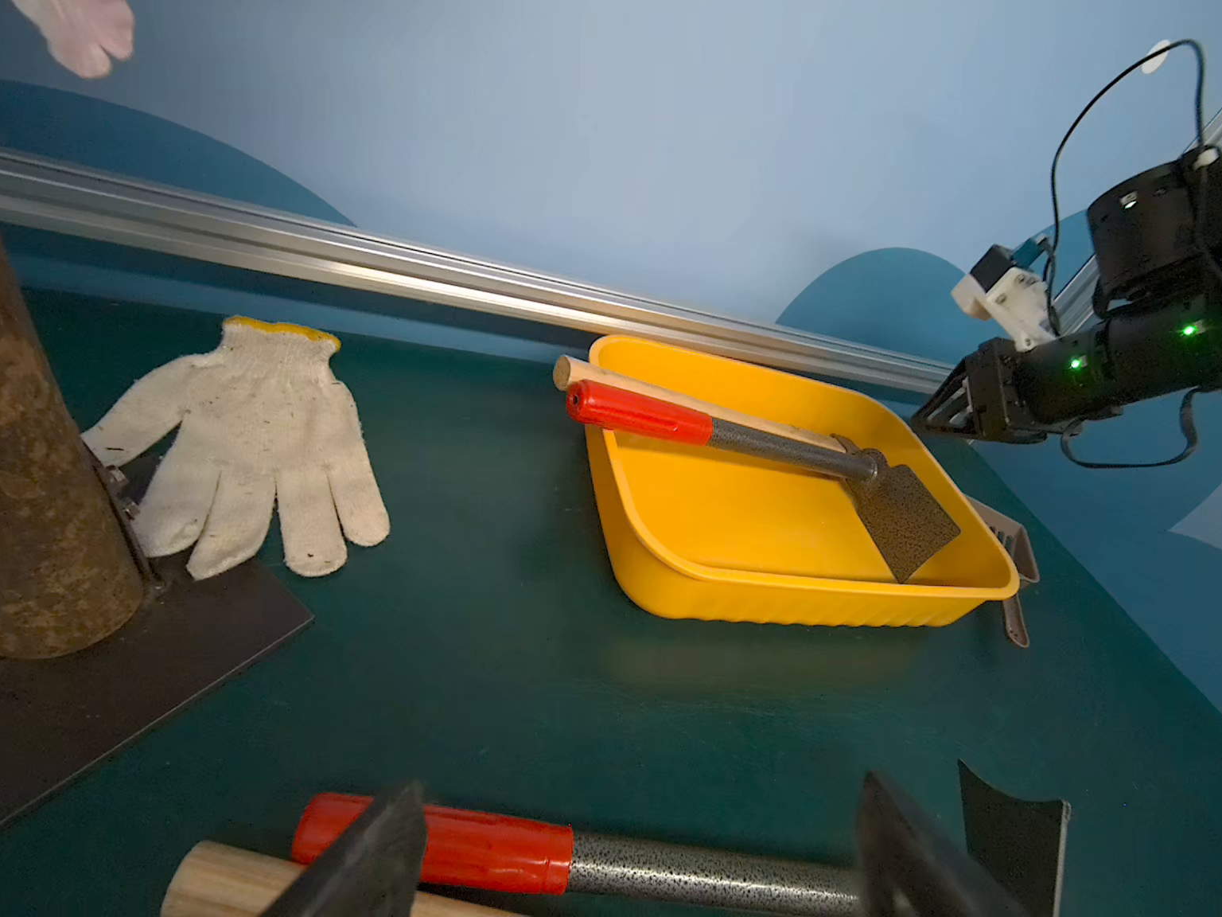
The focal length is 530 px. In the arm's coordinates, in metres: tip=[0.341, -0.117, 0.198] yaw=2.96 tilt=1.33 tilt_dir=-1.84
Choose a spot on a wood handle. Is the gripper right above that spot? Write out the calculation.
Wood handle: pixel (571, 371)
Spot straight below the gripper: below the image
Gap right in the image ≈ -0.012 m
Gap up in the image ≈ 0.261 m
Image right, in the arm's axes = (cos(yaw), sin(yaw)) = (cos(2.96), sin(2.96)) = (-0.984, 0.181)
Image up, in the arm's axes = (-sin(yaw), cos(yaw)) = (-0.181, -0.984)
Move = gap right * image right + gap up * image up = -0.012 * (-0.984, 0.181) + 0.261 * (-0.181, -0.984) = (-0.035, -0.259) m
New position = tip + move = (0.341, -0.117) + (-0.035, -0.259) = (0.306, -0.376) m
Distance to move = sqrt((-0.035)^2 + (-0.259)^2) = 0.261 m
Lined up (within 0.02 m)? 0.261 >= 0.02, so no
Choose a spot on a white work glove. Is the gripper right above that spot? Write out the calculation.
White work glove: pixel (269, 437)
Spot straight below the gripper: below the image
Gap right in the image ≈ -0.180 m
Gap up in the image ≈ 0.228 m
Image right, in the arm's axes = (cos(yaw), sin(yaw)) = (cos(2.96), sin(2.96)) = (-0.984, 0.181)
Image up, in the arm's axes = (-sin(yaw), cos(yaw)) = (-0.181, -0.984)
Move = gap right * image right + gap up * image up = -0.180 * (-0.984, 0.181) + 0.228 * (-0.181, -0.984) = (0.136, -0.257) m
New position = tip + move = (0.341, -0.117) + (0.136, -0.257) = (0.477, -0.374) m
Distance to move = sqrt(0.136^2 + (-0.257)^2) = 0.291 m
Lined up (within 0.02 m)? 0.291 >= 0.02, so no
